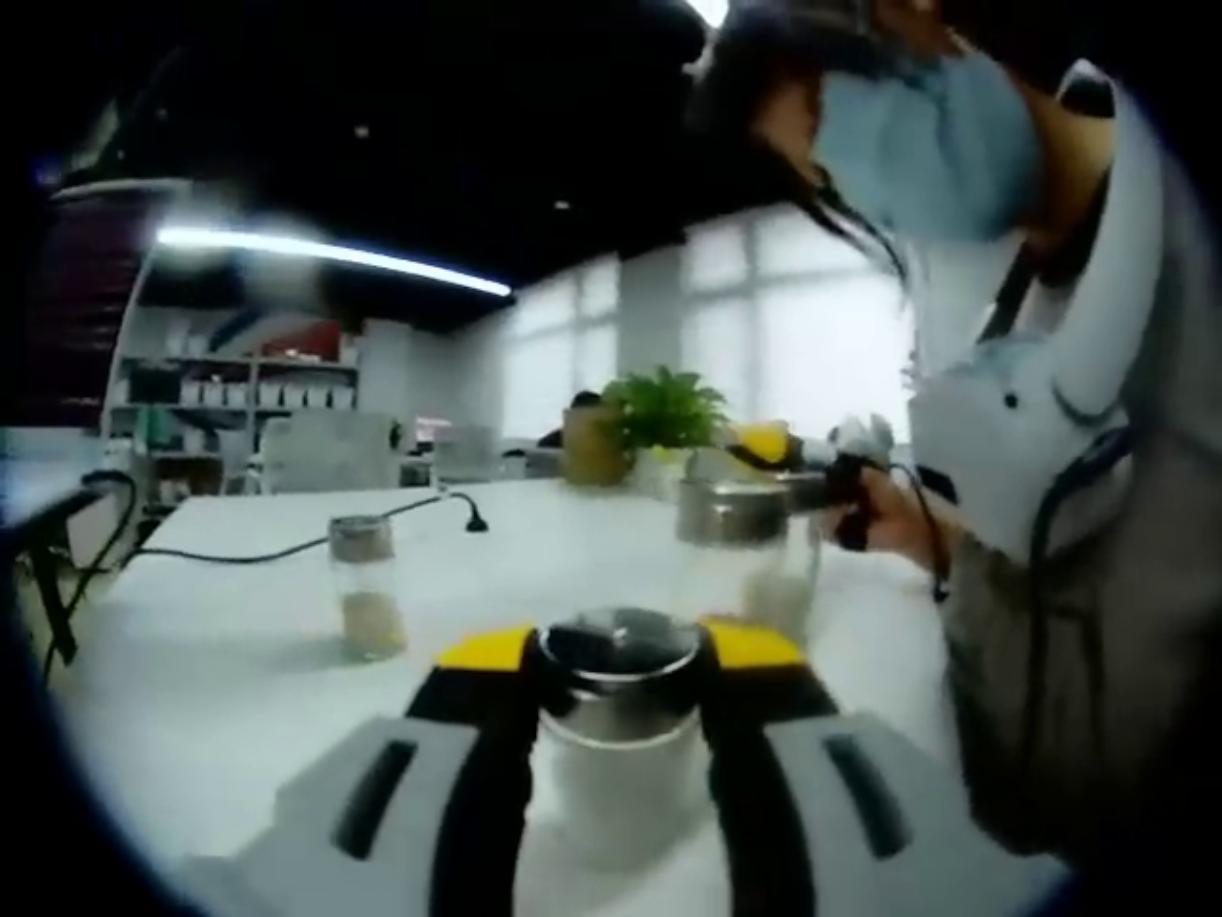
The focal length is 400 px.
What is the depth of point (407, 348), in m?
4.77
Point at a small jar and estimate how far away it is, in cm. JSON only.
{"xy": [363, 549], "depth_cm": 19.9}
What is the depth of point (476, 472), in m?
2.80
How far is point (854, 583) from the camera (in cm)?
35.2
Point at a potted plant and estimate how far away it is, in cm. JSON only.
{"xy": [669, 415], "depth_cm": 109.0}
